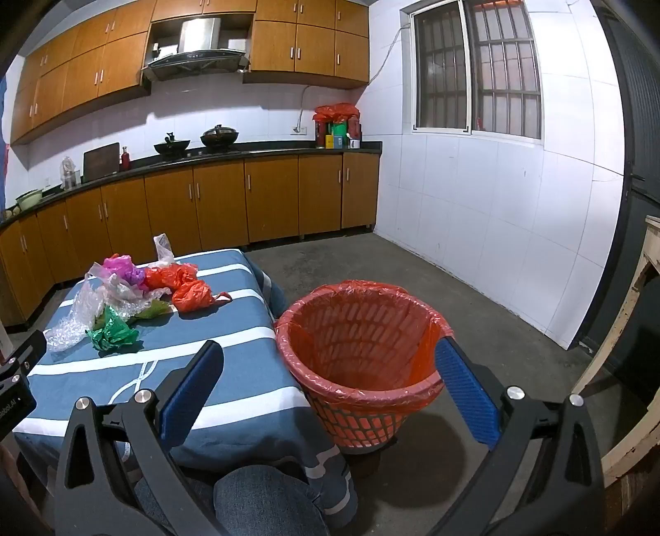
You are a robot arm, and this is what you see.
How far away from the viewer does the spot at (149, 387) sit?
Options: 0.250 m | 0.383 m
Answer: 0.250 m
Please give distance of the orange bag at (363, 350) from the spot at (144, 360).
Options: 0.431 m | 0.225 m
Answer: 0.431 m
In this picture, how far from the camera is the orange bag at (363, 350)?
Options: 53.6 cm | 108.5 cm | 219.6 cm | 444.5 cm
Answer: 53.6 cm
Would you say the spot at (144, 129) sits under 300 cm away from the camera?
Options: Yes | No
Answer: Yes
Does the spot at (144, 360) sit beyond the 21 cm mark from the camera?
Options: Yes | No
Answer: Yes
